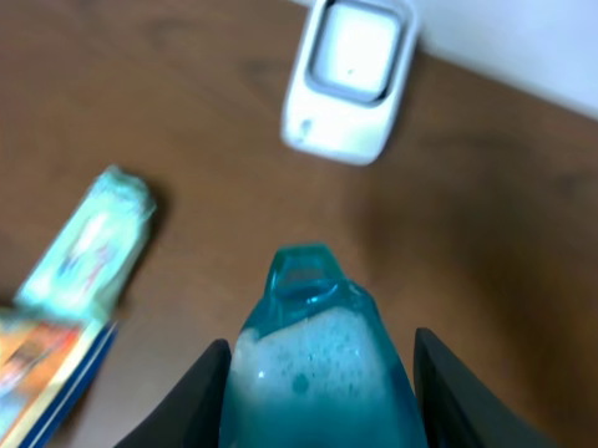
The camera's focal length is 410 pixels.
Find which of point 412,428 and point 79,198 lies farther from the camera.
Point 79,198.
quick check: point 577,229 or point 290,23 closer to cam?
Point 577,229.
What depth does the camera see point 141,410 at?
319 millimeters.
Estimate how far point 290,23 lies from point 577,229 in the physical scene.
351 millimeters.
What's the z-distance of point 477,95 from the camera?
404 millimeters.
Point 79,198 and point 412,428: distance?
367 millimeters.
